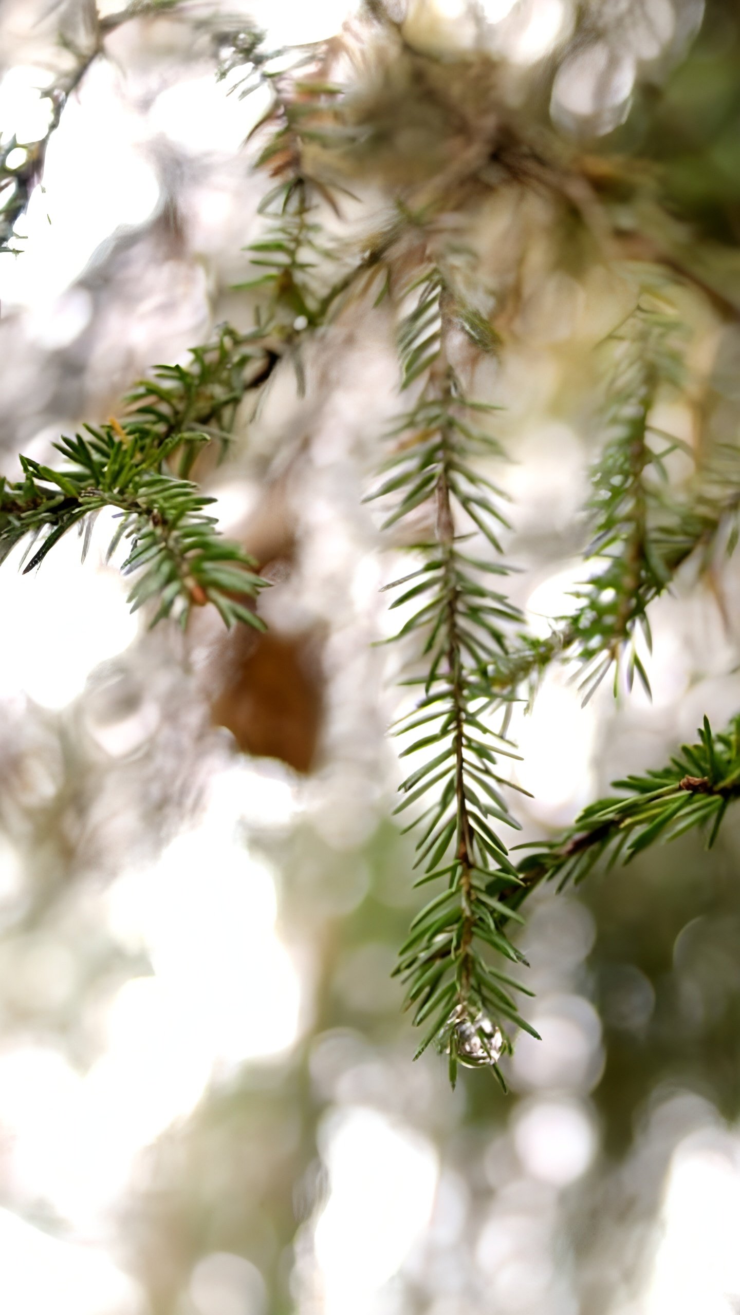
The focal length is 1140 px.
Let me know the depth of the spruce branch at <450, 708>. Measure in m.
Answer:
0.131
